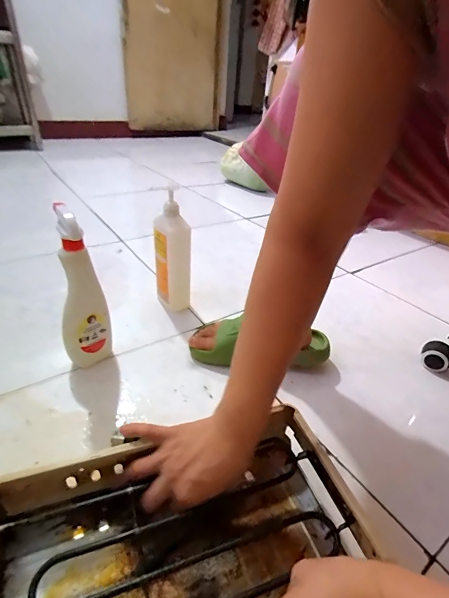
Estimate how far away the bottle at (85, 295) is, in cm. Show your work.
Opposite edges: (63, 203), (77, 367)
True size ≈ 25.8 cm
Size in the image = √((77 − 63)² + (367 − 203)²) = 165 px
Focal length ≈ 330 px
Distance = focal length × true size / size in the image = 330 × 25.8 / 165 = 51.6 cm
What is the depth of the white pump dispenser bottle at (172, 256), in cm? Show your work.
Opposite edges: (172, 185), (172, 311)
True size ≈ 26.2 cm
Size in the image = 311 − 185 = 126 px
Distance = focal length × true size / size in the image = 330 × 26.2 / 126 = 68.6 cm
